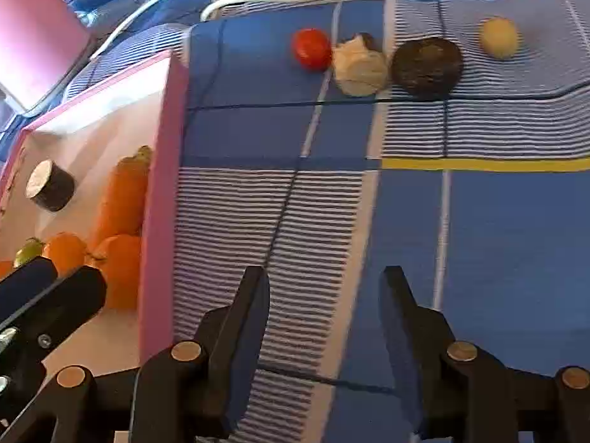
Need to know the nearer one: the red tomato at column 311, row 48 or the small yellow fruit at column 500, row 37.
The small yellow fruit is in front.
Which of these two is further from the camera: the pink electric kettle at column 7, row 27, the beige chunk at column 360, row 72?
That's the pink electric kettle.
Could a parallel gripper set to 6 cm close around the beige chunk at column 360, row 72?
Yes.
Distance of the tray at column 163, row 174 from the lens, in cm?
20.9 cm from the camera.
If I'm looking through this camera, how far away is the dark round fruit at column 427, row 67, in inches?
Around 8.0 in.
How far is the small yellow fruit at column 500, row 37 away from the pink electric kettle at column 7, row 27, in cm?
Somewhere around 47.0 cm.
